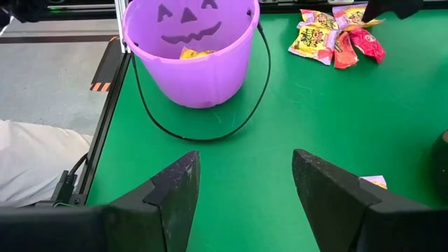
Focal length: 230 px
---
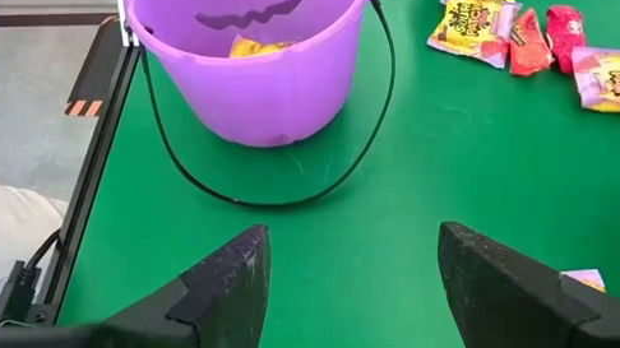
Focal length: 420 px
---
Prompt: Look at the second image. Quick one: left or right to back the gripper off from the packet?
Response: left

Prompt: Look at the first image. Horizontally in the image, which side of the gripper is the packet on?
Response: right

